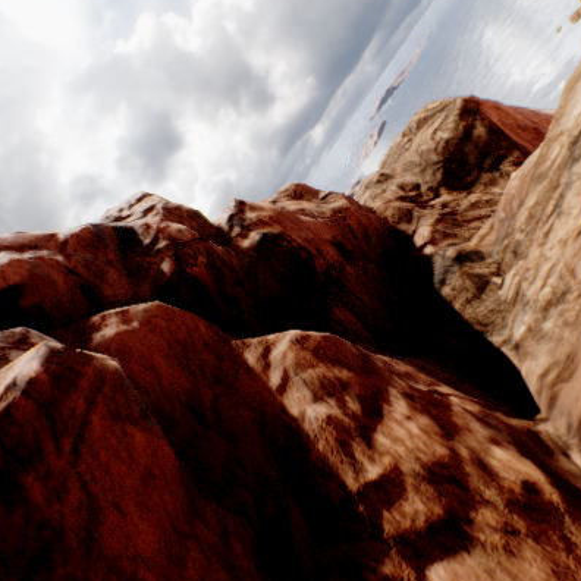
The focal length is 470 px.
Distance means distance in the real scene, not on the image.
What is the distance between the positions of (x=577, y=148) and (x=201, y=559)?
9922 mm

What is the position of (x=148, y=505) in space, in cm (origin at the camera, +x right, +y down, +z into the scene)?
(-142, 217, 495)

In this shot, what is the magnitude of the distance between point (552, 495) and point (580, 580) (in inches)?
47.1

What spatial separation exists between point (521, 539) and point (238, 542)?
3269 mm

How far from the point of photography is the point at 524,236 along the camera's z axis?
11128 mm

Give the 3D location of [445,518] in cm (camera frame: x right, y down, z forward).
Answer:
(189, 275, 571)

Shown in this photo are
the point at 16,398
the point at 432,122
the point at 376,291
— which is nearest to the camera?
the point at 16,398

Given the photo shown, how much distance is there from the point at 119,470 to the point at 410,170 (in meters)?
19.7

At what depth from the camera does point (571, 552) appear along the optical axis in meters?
5.22

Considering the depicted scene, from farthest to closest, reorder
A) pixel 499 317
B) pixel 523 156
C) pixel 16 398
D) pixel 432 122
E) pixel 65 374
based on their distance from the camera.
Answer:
pixel 432 122, pixel 523 156, pixel 499 317, pixel 65 374, pixel 16 398

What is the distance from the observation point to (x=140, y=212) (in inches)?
587

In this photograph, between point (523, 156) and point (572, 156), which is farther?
point (523, 156)

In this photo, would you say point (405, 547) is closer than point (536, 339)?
Yes

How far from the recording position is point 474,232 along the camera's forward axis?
15.7m

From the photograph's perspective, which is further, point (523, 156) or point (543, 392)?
point (523, 156)

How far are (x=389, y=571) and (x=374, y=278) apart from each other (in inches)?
451

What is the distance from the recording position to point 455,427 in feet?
24.1

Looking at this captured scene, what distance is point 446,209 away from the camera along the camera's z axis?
17714 millimetres

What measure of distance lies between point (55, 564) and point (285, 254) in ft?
32.3

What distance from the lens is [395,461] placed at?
21.3 ft

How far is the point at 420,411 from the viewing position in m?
7.52

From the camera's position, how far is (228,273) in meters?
12.7

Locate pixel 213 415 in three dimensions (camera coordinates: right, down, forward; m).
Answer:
(-1.25, 2.05, 7.94)
